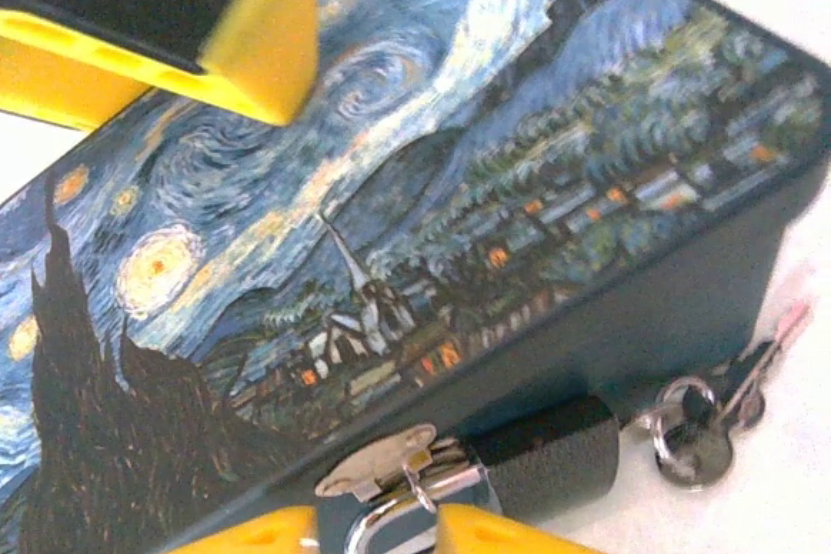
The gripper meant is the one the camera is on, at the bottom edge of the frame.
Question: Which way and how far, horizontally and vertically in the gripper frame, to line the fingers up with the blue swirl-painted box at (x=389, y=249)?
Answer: Go 0.1 inches to the right and 1.6 inches up.

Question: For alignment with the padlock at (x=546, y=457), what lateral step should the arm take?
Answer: Should be 1.2 inches to the right.

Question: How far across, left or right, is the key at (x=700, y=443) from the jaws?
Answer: It comes to 2.9 inches to the right.

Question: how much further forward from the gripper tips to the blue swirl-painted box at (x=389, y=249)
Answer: Around 1.0 inches forward.

